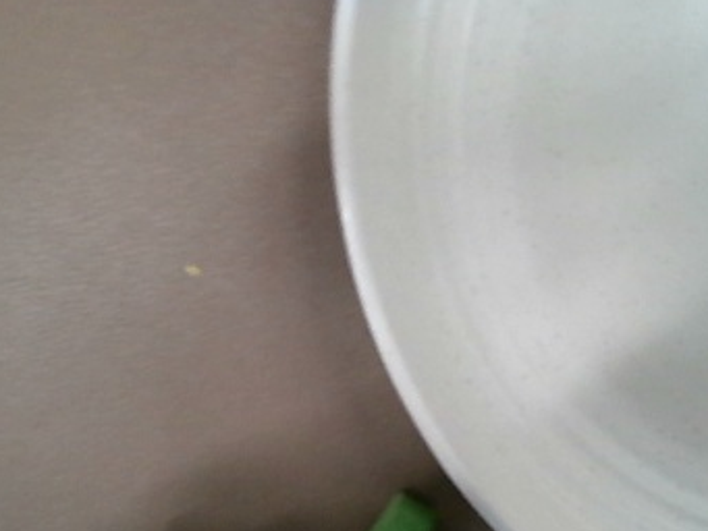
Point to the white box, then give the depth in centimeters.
not in frame

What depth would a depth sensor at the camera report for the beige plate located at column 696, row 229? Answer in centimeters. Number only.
14.0

